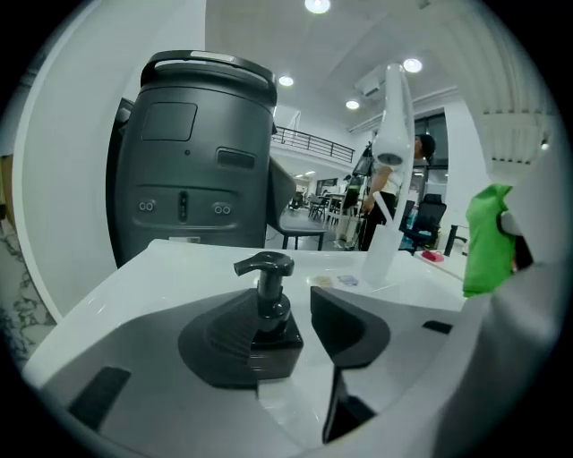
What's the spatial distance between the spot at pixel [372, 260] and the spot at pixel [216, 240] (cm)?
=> 43.2 cm
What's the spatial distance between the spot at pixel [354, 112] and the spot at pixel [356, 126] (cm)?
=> 69.3 cm
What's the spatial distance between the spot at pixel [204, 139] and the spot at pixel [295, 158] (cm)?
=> 577.4 cm
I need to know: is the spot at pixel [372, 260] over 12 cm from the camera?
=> yes
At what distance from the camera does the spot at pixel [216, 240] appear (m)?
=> 0.408 m
